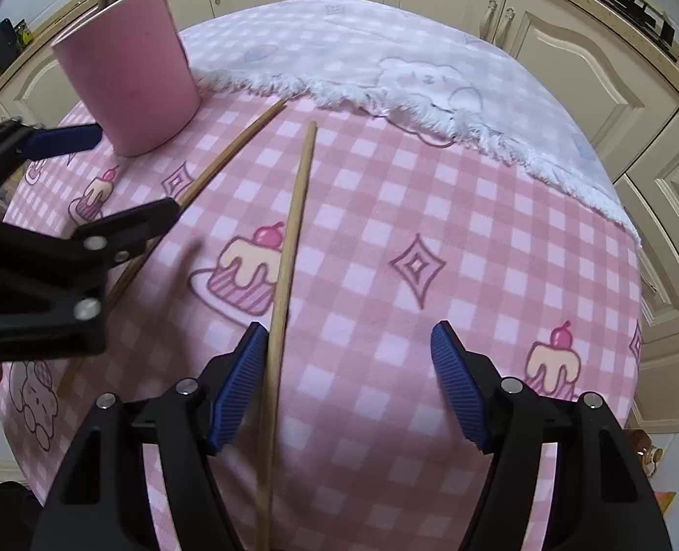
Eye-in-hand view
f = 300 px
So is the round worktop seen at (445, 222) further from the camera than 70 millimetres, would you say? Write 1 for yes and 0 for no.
1
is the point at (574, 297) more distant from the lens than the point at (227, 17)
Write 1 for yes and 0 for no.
0
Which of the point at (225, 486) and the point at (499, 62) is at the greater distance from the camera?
point at (499, 62)
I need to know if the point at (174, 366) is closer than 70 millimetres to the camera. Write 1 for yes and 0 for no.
0
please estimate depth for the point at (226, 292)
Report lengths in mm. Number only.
134
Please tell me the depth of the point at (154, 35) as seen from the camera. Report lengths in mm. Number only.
108
